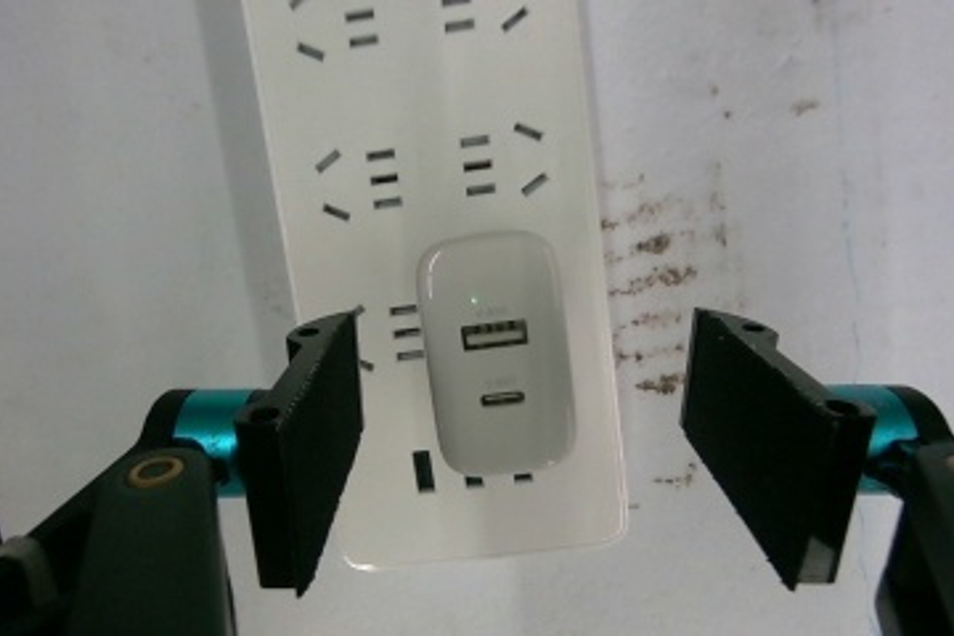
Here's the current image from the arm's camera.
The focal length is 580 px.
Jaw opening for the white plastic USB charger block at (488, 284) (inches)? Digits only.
1.5
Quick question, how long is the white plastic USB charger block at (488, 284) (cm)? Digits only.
6.6
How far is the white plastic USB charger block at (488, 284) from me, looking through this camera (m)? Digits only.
0.155
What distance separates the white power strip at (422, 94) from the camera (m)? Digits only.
0.151
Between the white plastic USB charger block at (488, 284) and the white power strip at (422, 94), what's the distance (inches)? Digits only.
2.1
